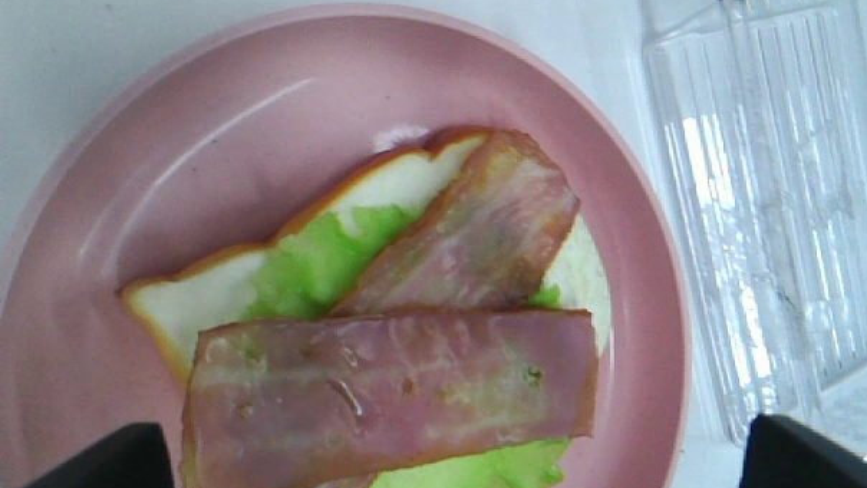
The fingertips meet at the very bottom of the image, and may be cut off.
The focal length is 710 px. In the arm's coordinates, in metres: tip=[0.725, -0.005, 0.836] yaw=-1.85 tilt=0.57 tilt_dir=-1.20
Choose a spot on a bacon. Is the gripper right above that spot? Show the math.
Bacon: at (297, 406)
Spot straight below the gripper: (329, 397)
Offset right in the picture ≈ -0.008 m
Offset up in the picture ≈ -0.002 m
Picture right, in the arm's axes = (cos(yaw), sin(yaw)) = (cos(-1.85), sin(-1.85)) = (-0.276, -0.961)
Picture up, in the arm's axes = (-sin(yaw), cos(yaw)) = (0.961, -0.276)
Move = offset right × picture right + offset up × picture up = -0.008 × (-0.276, -0.961) + (-0.002) × (0.961, -0.276) = (0.000, 0.008) m
New position = tip + move = (0.725, -0.005) + (0.000, 0.008) = (0.725, 0.003) m
Length of the move = √(0.000² + 0.008²) = 0.008 m
Lined up (within 0.02 m)? 0.008 < 0.02, so yes
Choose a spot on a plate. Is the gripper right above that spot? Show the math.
Plate: at (218, 145)
Spot straight below the gripper: (329, 397)
Offset right in the picture ≈ -0.023 m
Offset up in the picture ≈ 0.066 m
Picture right, in the arm's axes = (cos(yaw), sin(yaw)) = (cos(-1.85), sin(-1.85)) = (-0.276, -0.961)
Picture up, in the arm's axes = (-sin(yaw), cos(yaw)) = (0.961, -0.276)
Move = offset right × picture right + offset up × picture up = -0.023 × (-0.276, -0.961) + 0.066 × (0.961, -0.276) = (0.070, 0.004) m
New position = tip + move = (0.725, -0.005) + (0.070, 0.004) = (0.795, -0.001) m
Length of the move = √(0.070² + 0.004²) = 0.070 m
Lined up (within 0.02 m)? 0.070 ≥ 0.02, so no
